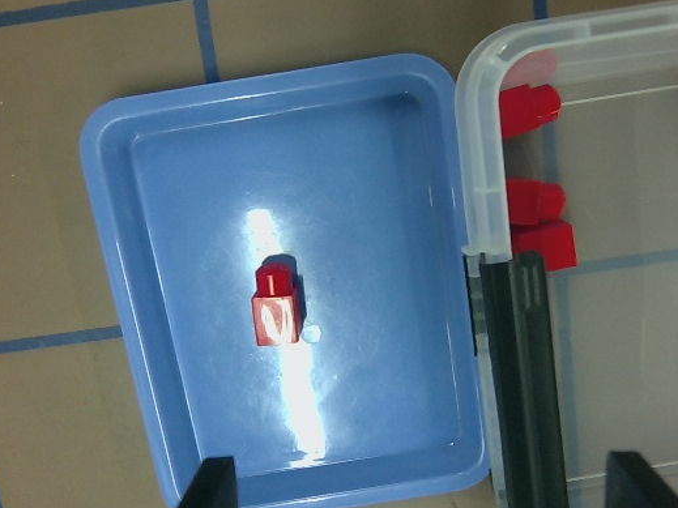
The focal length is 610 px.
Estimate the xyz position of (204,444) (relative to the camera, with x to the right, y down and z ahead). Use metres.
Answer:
(-0.109, 0.156, 0.501)

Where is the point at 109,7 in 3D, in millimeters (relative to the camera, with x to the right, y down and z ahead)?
(-162, -175, 436)

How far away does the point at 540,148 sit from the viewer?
44.5 cm

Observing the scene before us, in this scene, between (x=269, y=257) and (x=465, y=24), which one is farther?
(x=269, y=257)

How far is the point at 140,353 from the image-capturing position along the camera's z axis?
458mm

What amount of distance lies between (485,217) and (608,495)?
0.534ft

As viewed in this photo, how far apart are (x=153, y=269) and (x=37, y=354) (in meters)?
0.119

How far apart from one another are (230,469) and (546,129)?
0.376 metres

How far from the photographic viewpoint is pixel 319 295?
1.557 ft

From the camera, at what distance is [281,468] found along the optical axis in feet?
1.654

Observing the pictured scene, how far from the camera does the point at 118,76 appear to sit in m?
0.445

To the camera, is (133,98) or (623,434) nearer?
(133,98)

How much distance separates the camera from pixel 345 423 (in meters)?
0.496

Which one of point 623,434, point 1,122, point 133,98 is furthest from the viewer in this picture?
point 623,434

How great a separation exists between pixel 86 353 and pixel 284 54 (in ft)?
0.913

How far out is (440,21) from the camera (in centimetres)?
43.2

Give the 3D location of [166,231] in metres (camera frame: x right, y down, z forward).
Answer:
(-0.130, -0.017, 0.467)

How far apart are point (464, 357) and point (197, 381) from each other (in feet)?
0.697

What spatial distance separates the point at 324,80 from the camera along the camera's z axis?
1.378ft

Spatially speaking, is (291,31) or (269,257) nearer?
(291,31)

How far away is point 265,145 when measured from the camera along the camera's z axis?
452 mm

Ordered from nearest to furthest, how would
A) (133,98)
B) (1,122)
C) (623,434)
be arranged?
1. (133,98)
2. (1,122)
3. (623,434)

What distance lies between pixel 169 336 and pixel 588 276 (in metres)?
0.331
